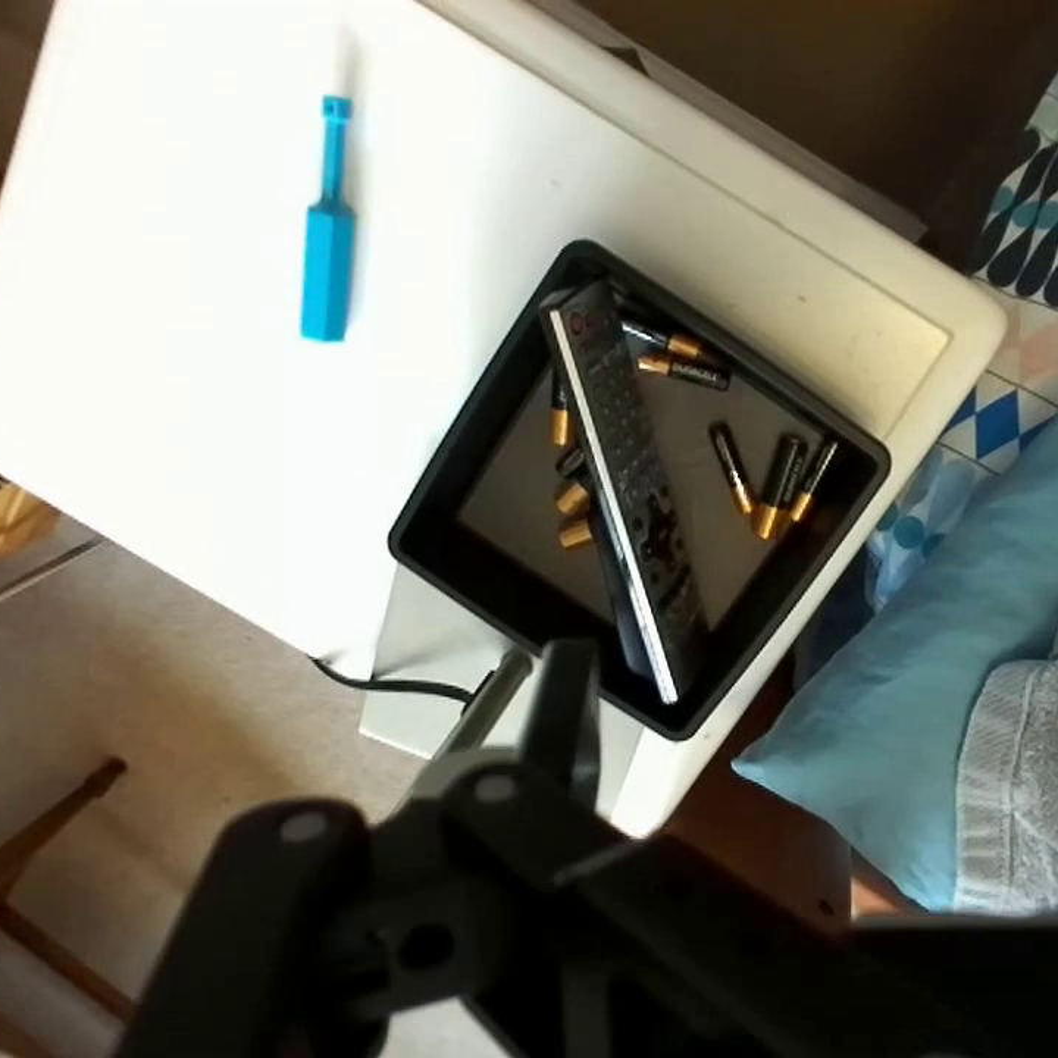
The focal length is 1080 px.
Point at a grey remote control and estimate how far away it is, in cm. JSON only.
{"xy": [632, 470], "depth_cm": 46.9}
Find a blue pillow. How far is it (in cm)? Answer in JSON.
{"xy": [933, 634], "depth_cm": 49.5}
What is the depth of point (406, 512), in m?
0.493
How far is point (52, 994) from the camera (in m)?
1.594
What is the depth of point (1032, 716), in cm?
46.7
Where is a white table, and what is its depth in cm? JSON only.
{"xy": [171, 353], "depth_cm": 55.9}
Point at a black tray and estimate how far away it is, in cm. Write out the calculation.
Location: (478, 443)
Edge pixels: (474, 387), (797, 607)
Apparent span = √((797 - 474)² + (607 - 387)²) = 391 px
True span ≈ 17.4 cm
Distance = focal length · true span / apparent span = 1080 · 17.4 / 391 = 48.1 cm
